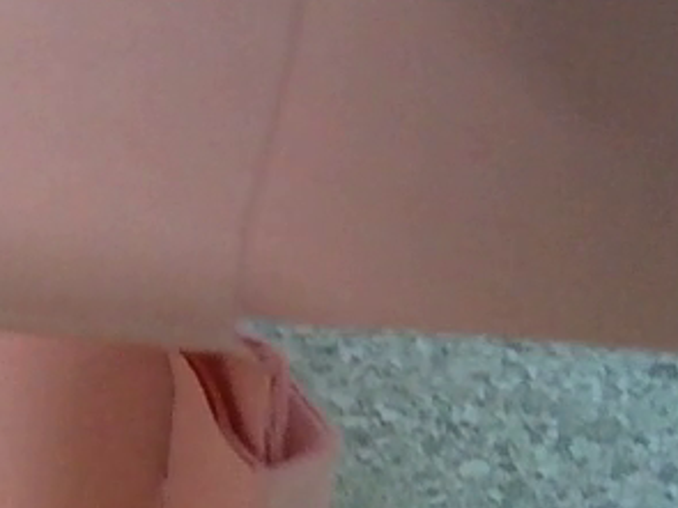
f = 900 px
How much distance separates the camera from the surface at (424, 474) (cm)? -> about 10.3 centimeters
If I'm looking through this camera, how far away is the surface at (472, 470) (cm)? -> about 10.4 centimeters
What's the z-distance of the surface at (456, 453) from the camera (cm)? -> about 10.3 centimeters
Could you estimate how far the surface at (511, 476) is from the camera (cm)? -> about 10.5 centimeters
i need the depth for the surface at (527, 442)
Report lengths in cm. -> about 10.5 centimeters
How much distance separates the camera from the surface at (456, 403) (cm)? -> about 10.2 centimeters
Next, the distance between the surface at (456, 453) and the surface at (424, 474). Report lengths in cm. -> about 0.4 centimeters
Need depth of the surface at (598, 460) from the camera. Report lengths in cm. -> about 10.7 centimeters
